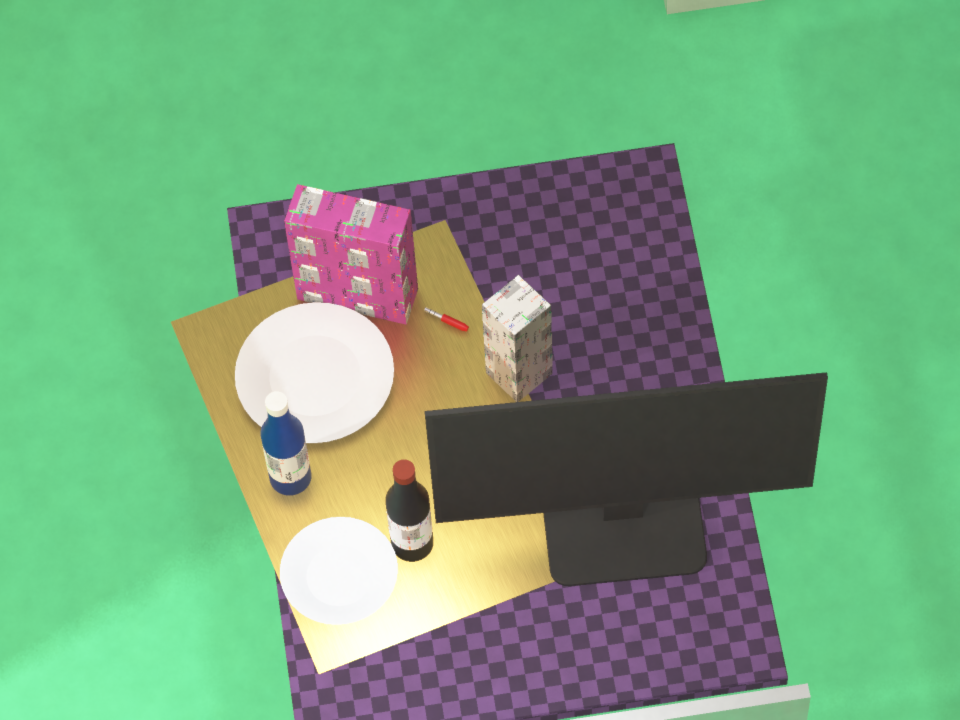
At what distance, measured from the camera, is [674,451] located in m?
4.25

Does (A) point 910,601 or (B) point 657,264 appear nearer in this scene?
(B) point 657,264

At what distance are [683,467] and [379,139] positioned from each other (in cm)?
141.6

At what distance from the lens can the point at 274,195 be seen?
5.48m

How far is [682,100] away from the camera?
554.9 cm

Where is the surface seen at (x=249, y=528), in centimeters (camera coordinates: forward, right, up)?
(518.3, -37.6, -27.5)

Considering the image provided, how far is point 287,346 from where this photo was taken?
4600 millimetres

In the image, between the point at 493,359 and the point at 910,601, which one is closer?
the point at 493,359

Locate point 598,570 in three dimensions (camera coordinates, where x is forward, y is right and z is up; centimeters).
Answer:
(441.0, 16.4, -29.2)

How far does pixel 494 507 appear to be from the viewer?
4.35 meters

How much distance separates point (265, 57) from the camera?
5.62 metres

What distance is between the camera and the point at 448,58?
18.391 ft

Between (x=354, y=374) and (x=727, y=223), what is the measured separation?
1.08 m

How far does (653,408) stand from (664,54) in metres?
1.58

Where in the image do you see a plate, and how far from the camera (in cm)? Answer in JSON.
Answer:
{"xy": [338, 570], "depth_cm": 442.8}

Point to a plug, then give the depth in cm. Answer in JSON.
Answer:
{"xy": [448, 320], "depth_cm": 460.4}

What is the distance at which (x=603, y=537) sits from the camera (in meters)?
4.43

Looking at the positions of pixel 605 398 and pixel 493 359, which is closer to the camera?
pixel 605 398

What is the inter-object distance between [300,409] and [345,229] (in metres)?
0.29
